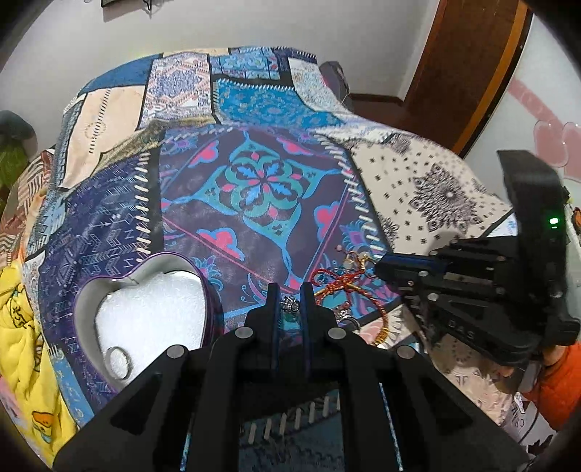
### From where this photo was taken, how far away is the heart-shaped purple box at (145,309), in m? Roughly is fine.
Approximately 0.11 m.

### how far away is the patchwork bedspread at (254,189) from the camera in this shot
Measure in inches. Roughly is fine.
About 7 in from the camera.

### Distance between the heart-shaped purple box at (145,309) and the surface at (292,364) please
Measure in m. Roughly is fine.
That's roughly 0.10 m.

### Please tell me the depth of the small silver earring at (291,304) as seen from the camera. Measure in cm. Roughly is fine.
16 cm from the camera.

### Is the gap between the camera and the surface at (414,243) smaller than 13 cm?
no

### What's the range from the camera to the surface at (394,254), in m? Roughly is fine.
Somewhere near 0.18 m.

